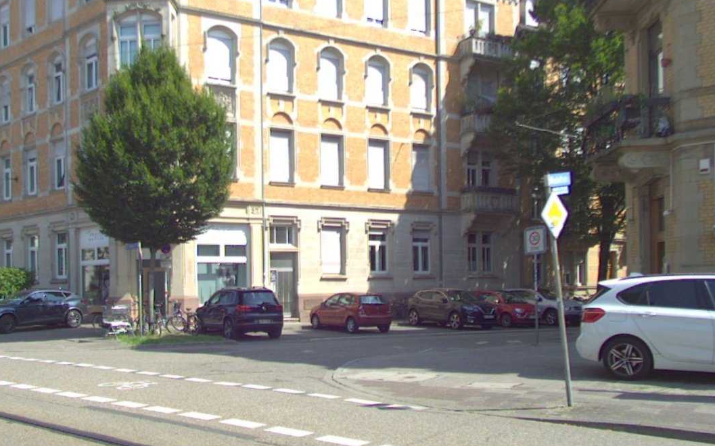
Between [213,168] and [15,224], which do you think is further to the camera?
[15,224]

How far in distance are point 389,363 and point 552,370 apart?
3334mm

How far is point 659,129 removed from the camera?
17.6m

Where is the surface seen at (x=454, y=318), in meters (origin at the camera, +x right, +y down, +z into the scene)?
(3.79, 3.69, 26.98)

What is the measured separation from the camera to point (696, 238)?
1507 centimetres

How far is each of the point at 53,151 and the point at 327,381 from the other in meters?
23.8

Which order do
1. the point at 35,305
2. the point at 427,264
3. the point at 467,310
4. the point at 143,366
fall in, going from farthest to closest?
the point at 427,264 > the point at 467,310 > the point at 35,305 > the point at 143,366

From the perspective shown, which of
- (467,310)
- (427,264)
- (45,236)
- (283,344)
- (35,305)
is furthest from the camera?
(427,264)

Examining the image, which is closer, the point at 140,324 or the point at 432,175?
the point at 140,324

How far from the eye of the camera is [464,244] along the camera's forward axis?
34.9m

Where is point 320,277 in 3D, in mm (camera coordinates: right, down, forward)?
(-1689, 2381, 30219)

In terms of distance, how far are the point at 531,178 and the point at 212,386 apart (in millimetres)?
30342

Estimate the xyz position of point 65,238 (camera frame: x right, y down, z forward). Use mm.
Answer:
(-15102, 749, 33600)

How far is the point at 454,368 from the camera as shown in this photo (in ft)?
41.3

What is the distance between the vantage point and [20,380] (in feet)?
35.5

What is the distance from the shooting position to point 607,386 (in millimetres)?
10160

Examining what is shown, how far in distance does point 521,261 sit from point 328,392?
28.4m

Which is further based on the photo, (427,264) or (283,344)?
(427,264)

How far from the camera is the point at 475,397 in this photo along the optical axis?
30.7 feet

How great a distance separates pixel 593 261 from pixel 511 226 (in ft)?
23.2

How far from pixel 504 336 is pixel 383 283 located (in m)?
9.05

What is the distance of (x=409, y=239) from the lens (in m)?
33.1

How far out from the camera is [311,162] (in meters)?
30.4
